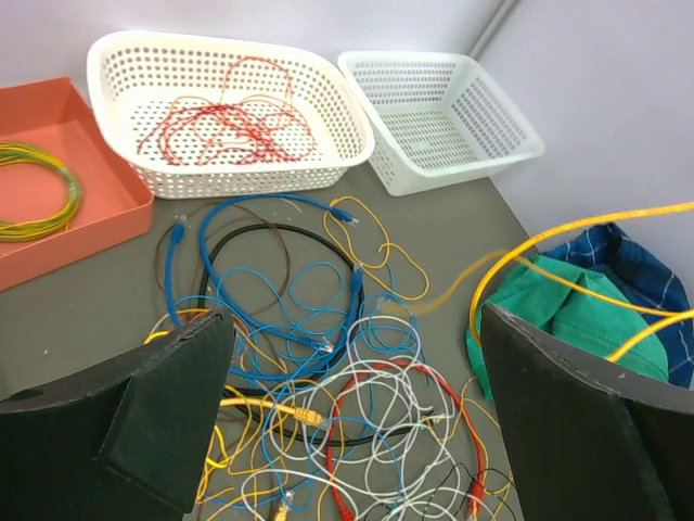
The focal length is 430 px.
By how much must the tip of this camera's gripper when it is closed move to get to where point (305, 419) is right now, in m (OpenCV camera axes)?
(-0.051, 0.149, 0.301)

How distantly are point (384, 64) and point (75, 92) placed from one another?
1.554 feet

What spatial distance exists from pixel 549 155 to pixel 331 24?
1.479 feet

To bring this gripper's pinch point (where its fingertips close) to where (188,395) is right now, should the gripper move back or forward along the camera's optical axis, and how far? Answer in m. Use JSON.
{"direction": "back", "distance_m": 0.040}

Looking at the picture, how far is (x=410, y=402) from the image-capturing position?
0.521 metres

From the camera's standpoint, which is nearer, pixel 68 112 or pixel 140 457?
pixel 140 457

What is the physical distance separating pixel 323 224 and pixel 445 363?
0.259 meters

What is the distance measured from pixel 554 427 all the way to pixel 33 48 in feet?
2.215

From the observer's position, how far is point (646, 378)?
8.4cm

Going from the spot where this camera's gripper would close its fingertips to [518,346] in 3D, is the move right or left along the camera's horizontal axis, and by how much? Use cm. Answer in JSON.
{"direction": "right", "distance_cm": 4.3}

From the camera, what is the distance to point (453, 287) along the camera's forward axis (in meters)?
0.653

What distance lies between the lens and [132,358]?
0.313 ft

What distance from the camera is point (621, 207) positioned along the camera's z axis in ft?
2.281

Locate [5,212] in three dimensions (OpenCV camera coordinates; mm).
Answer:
(-376, -53, 454)

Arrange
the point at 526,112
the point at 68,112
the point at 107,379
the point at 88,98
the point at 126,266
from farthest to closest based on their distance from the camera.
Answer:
the point at 526,112, the point at 88,98, the point at 68,112, the point at 126,266, the point at 107,379

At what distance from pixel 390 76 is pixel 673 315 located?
59.8 cm

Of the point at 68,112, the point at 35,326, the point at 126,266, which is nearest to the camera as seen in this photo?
the point at 35,326

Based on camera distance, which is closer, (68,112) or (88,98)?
(68,112)

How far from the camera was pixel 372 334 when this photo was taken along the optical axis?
0.554 meters

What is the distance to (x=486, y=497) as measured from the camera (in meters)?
0.503

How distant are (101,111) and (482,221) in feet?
1.958

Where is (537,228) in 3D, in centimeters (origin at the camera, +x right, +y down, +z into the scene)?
(35.2, -6.2, 80.5)

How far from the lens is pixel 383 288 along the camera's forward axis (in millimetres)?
600

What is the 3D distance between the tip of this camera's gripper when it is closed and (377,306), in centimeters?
43.3

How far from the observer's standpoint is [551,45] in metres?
0.736

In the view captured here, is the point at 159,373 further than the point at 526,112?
No

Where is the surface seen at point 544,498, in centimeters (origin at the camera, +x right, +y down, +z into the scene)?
(4.5, 5.5, 9.8)
